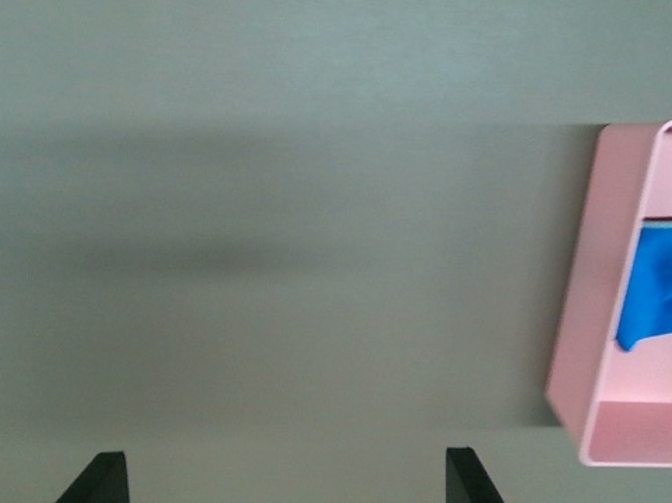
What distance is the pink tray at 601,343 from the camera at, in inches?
19.2 inches
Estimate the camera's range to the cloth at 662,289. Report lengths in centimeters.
53.8 centimeters
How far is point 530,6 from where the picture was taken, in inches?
19.0 inches
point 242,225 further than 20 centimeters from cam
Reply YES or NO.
YES
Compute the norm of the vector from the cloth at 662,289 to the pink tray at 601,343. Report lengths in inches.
4.3 inches
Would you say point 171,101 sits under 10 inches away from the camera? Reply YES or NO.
NO
